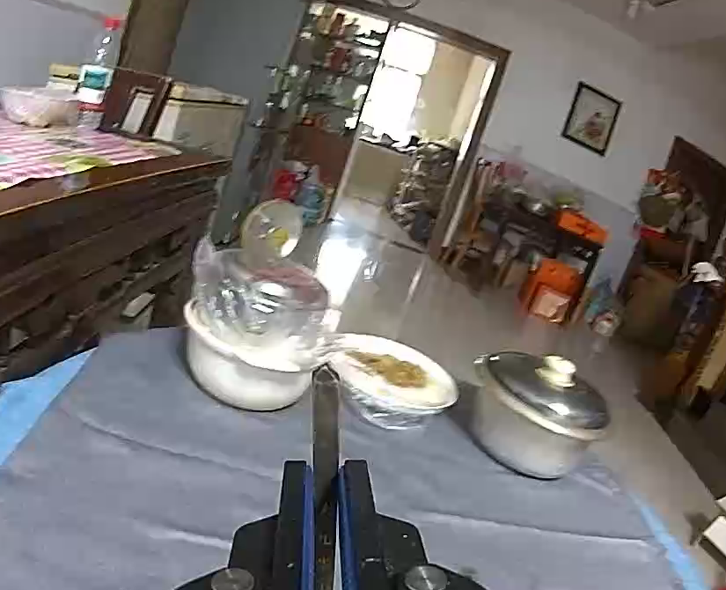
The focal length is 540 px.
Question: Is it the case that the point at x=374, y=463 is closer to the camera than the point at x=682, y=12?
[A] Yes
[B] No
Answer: A

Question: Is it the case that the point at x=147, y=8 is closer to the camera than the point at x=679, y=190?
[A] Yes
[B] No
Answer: A

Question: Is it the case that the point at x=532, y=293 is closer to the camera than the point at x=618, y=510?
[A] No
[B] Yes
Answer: A

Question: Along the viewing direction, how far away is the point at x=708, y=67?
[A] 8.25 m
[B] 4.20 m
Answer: B

